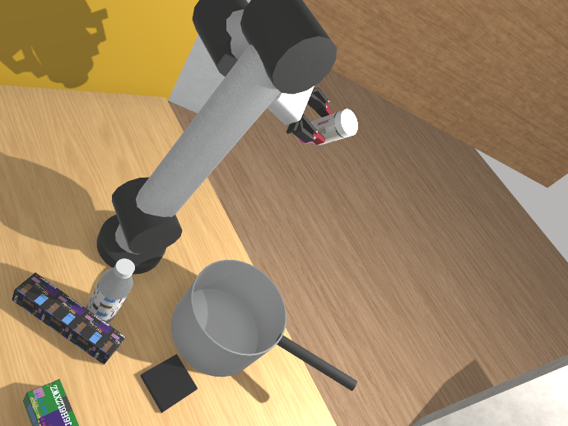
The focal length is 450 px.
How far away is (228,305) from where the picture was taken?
98.3 centimetres

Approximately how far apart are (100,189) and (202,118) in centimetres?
40.3

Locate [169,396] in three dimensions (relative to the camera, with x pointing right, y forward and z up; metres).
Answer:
(-0.200, 0.799, -0.323)

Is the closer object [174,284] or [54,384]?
[54,384]

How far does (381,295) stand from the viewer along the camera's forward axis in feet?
8.438

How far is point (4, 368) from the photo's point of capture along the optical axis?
0.708 m

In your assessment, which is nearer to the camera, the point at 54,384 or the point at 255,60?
the point at 255,60

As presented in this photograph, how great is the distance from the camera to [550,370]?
158.6cm

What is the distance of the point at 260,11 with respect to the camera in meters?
0.624

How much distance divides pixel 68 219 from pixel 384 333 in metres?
1.876

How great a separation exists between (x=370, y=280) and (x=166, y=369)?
6.308 feet

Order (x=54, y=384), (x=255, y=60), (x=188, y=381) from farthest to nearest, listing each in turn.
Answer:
1. (x=188, y=381)
2. (x=54, y=384)
3. (x=255, y=60)

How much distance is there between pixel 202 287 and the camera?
0.967m

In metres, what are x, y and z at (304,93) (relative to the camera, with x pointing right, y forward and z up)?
(0.038, 0.845, 0.223)

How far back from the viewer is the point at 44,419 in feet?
2.164

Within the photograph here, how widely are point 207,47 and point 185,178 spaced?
0.220 m

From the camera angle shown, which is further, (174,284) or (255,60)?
(174,284)

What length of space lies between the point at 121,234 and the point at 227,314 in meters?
0.275

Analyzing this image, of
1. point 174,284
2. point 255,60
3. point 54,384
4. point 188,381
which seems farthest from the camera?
point 174,284

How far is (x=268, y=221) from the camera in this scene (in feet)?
8.065

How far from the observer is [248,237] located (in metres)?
2.310

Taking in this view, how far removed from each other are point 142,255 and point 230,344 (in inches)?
10.02

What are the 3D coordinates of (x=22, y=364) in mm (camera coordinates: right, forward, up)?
(-413, 724, -240)
